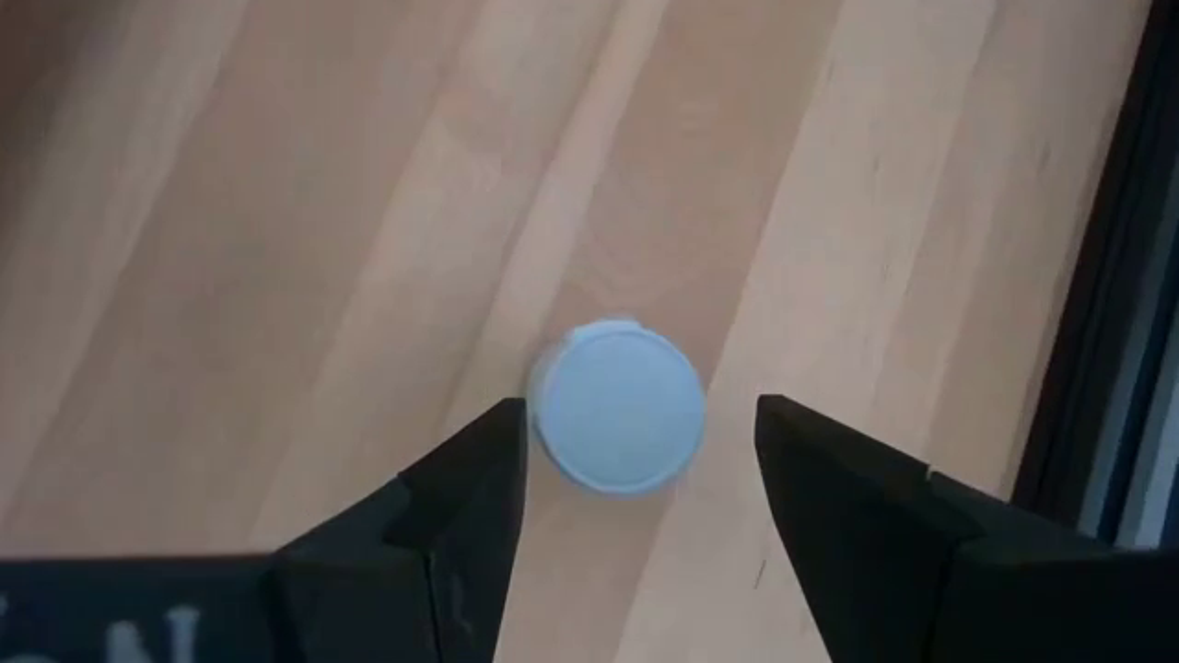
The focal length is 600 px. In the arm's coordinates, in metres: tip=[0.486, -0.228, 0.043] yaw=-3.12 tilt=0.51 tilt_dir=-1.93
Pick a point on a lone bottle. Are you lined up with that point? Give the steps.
Lone bottle: at (618, 406)
Going straight down, the gripper lands at: (642, 435)
Offset right in the picture ~ -0.008 m
Offset up in the picture ~ 0.005 m
Picture right, in the arm's axes = (cos(yaw), sin(yaw)) = (cos(-3.12), sin(-3.12)) = (-1.000, -0.022)
Picture up, in the arm's axes = (-sin(yaw), cos(yaw)) = (0.022, -1.000)
Move = offset right * picture right + offset up * picture up = -0.008 * (-1.000, -0.022) + 0.005 * (0.022, -1.000) = (0.008, -0.005) m
Target = tip + move = (0.486, -0.228) + (0.008, -0.005) = (0.494, -0.233) m
Length of the move = sqrt(0.008**2 + (-0.005)**2) = 0.009 m
Lined up (within 0.02 m)? 0.009 < 0.02, so yes
